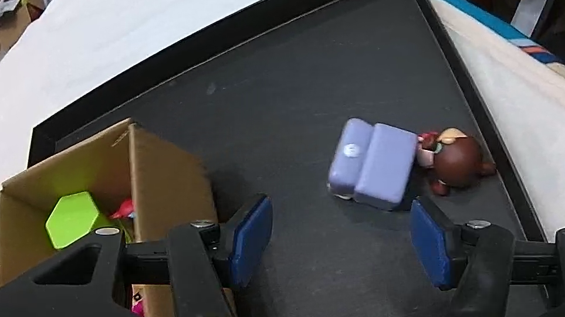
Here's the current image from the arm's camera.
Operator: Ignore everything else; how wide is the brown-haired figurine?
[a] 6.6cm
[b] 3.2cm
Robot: b
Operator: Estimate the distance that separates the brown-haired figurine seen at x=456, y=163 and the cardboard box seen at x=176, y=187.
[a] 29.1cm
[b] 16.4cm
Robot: b
